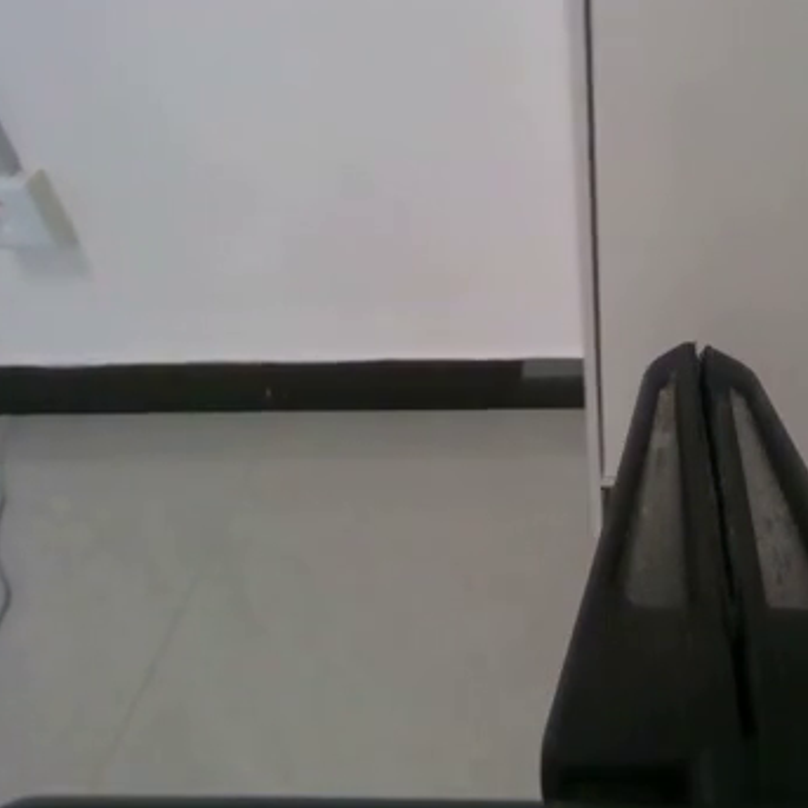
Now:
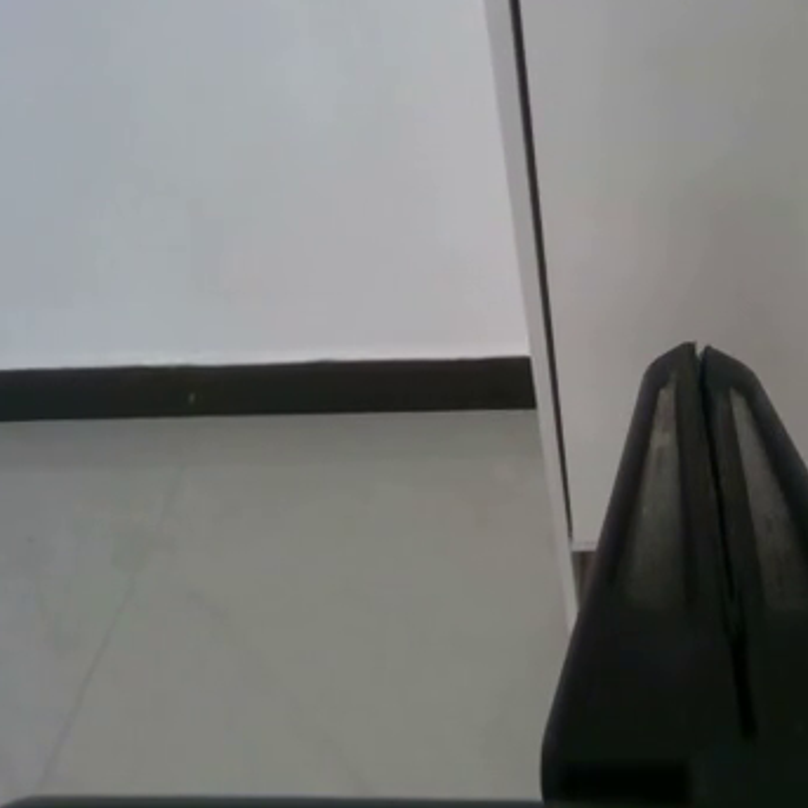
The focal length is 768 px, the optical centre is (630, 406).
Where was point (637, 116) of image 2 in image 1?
[673, 112]
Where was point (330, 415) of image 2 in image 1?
[389, 410]
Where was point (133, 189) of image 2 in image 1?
[251, 208]
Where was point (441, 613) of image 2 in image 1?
[487, 563]
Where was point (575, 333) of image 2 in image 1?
[622, 278]
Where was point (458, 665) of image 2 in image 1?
[502, 603]
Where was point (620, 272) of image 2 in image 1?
[657, 228]
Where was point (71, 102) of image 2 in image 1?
[216, 137]
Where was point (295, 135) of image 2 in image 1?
[387, 165]
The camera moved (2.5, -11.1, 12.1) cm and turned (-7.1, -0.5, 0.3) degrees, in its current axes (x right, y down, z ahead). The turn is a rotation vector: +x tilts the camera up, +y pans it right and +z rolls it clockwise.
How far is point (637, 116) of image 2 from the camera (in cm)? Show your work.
In image 1: (673, 112)
Lens distortion: small
With the camera's turn undone = (673, 112) rotated by (7.1, 0.5, -0.3) degrees = (681, -4)
Shift in y = -4 − 116 = -120 px
Pixels from centre = -4 − 406 = -410 px
Depth = (focal length × move down − pixels from centre × move ahead) / shift = (768 × (-11.1) − (-410) × 12.1) / (-120) = (-8524.8 − (-4961)) / (-120) = -3563.8 / (-120) = 29.7 cm
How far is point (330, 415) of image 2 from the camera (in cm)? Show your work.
In image 1: (389, 410)
Lens distortion: small
With the camera's turn undone = (389, 410) rotated by (7.1, 0.5, -0.3) degrees = (394, 316)
Shift in y = 316 − 415 = -99 px
Pixels from centre = 316 − 406 = -90 px
Depth = (focal length × move down − pixels from centre × move ahead) / shift = (768 × (-11.1) − (-90) × 12.1) / (-99) = (-8524.8 − (-1089)) / (-99) = -7435.8 / (-99) = 75.1 cm
